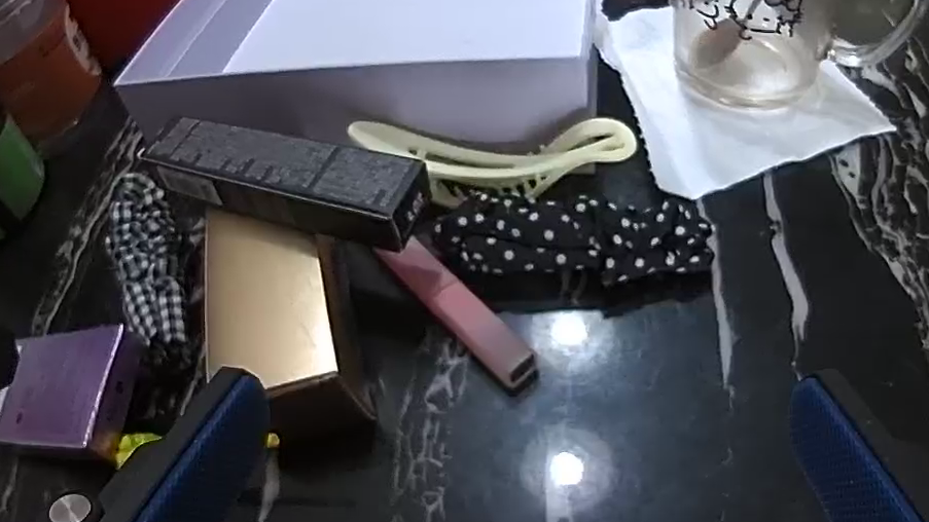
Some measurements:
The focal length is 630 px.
When you look at this photo, can you tell me which of the two, the white napkin or the polka-dot scrunchie, is positioned farther away from the camera that took it?
the white napkin
How long would the polka-dot scrunchie be if I held it up to a ruler (cm)?
9.8 cm
5 cm of clearance, enough for the polka-dot scrunchie? Return a boolean.
true
